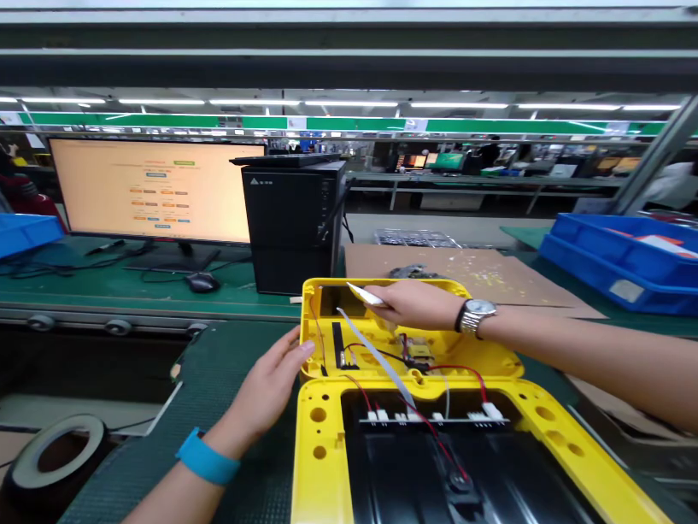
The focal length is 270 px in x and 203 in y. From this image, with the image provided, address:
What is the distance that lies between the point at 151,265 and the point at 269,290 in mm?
388

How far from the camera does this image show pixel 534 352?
29.1 centimetres

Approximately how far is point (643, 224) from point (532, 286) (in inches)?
20.08

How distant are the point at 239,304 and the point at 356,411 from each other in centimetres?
39.1

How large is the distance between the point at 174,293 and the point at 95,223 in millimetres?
361

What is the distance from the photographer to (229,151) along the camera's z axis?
0.560 meters

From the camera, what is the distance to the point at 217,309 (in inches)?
21.69

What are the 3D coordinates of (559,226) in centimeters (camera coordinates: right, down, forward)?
(62.0, -14.3, 86.8)

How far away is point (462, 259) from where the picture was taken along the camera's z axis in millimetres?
851

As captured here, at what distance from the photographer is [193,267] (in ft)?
2.292

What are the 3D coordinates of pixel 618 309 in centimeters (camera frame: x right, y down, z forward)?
(59.0, 13.6, 67.8)

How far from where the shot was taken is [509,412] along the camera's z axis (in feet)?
1.046

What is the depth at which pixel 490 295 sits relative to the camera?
0.671 metres

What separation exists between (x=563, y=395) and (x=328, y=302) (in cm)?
38.6

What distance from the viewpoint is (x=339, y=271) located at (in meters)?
0.721

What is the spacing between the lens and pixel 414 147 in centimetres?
413.3

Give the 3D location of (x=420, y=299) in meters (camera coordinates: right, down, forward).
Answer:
(0.083, 0.059, 0.338)

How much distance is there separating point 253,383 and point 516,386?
261 millimetres
